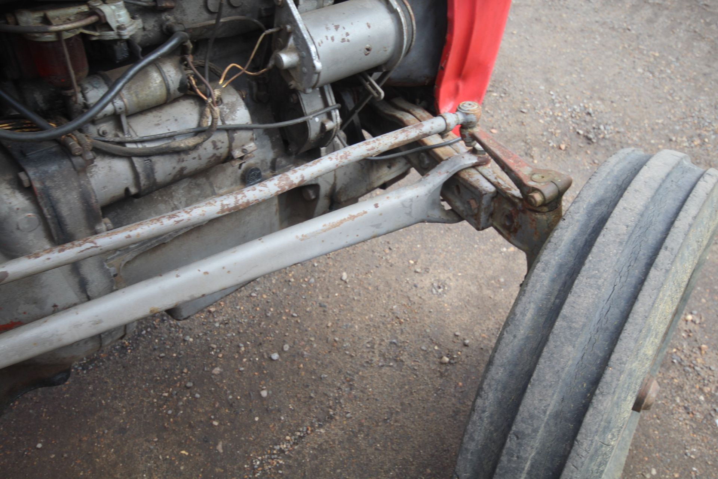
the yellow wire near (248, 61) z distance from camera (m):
1.25
